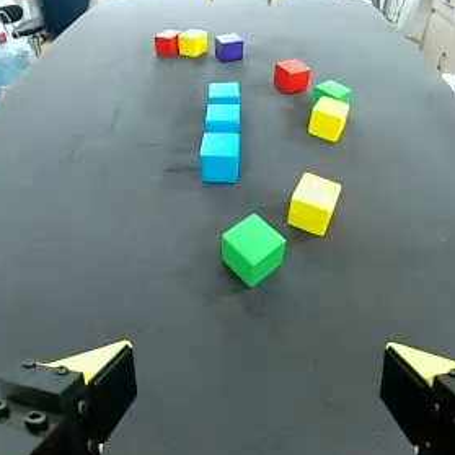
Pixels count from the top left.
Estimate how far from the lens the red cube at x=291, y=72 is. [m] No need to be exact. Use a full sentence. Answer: The distance from the camera to the red cube at x=291, y=72 is 0.36 meters.
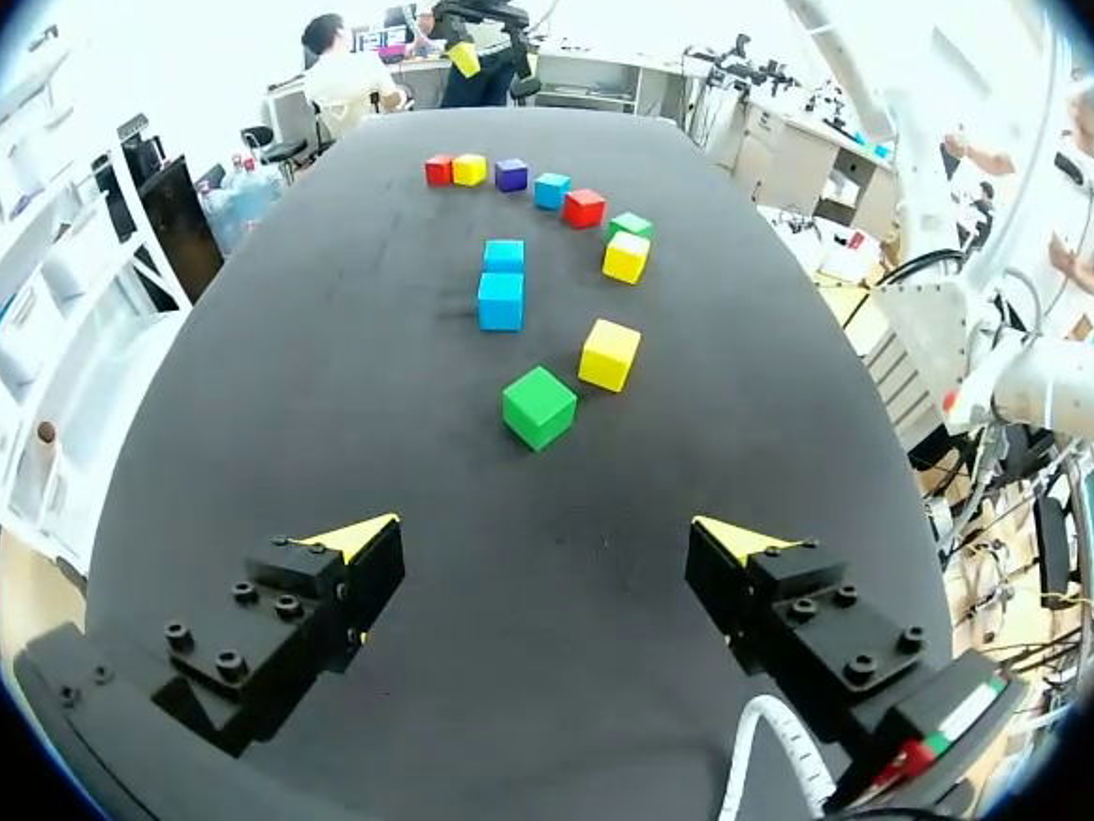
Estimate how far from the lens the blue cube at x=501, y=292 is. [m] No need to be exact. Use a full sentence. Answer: The distance from the camera to the blue cube at x=501, y=292 is 0.27 meters.
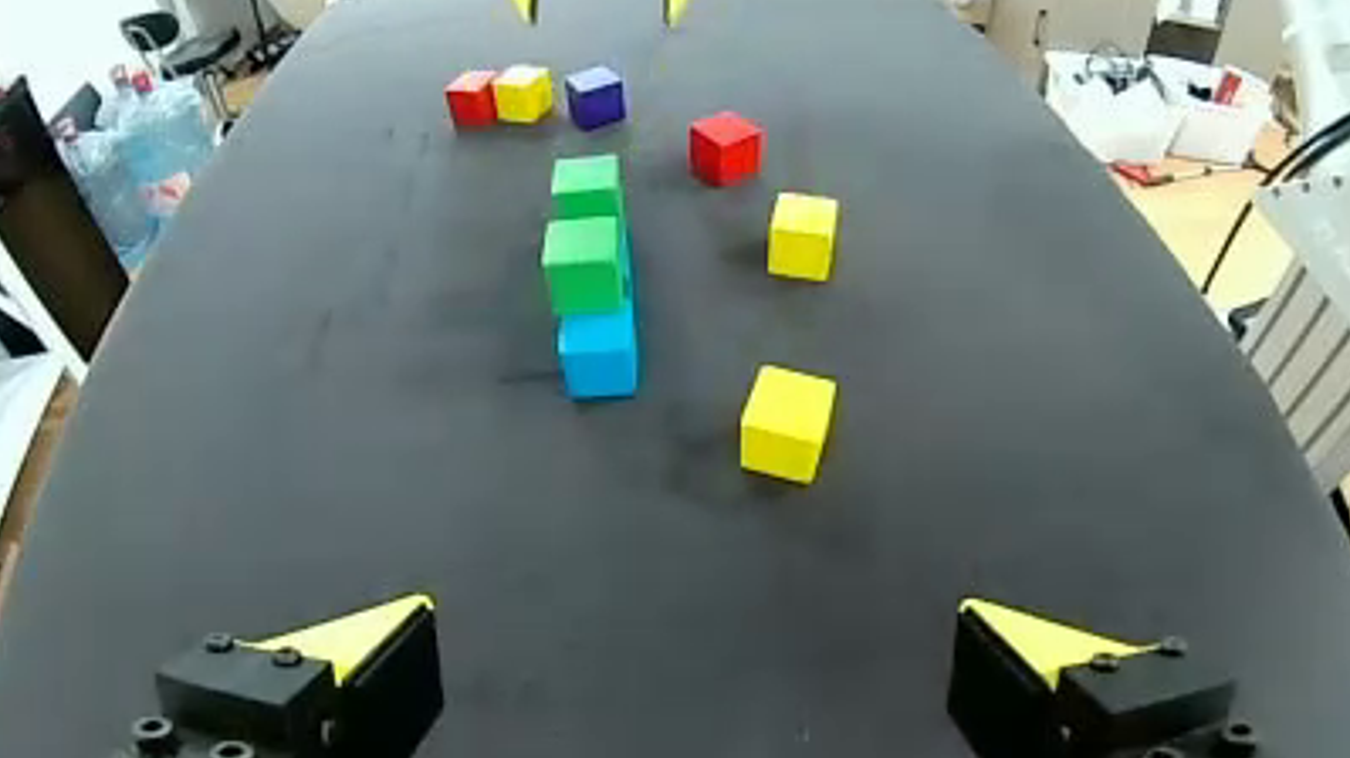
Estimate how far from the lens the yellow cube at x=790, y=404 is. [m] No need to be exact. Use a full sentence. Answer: The distance from the camera to the yellow cube at x=790, y=404 is 0.27 meters.
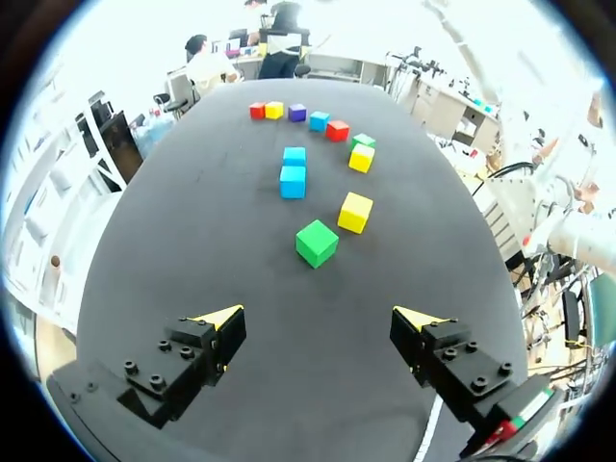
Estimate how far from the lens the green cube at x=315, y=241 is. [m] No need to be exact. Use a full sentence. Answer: The distance from the camera to the green cube at x=315, y=241 is 0.19 meters.
